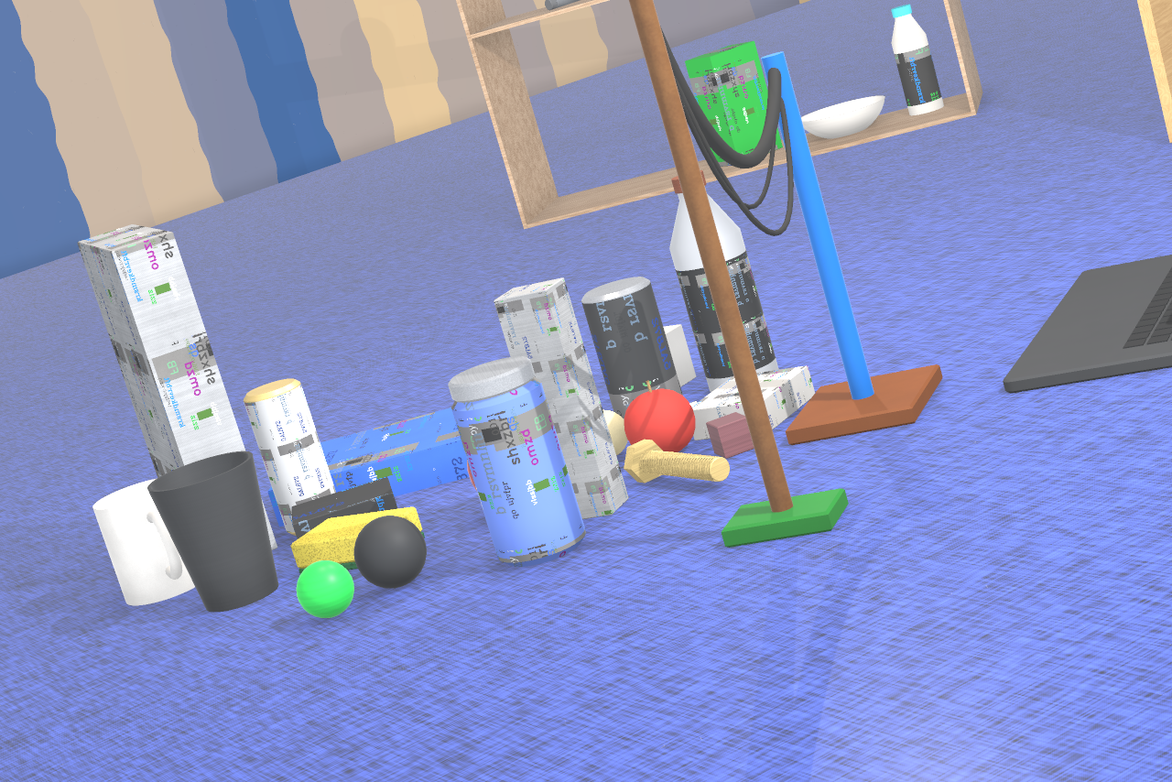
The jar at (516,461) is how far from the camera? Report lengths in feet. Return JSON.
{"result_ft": 5.4}
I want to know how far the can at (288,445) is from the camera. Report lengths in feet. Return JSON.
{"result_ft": 6.4}
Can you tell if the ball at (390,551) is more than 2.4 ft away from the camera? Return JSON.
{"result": true}
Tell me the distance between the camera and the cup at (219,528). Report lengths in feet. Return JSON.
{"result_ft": 5.8}
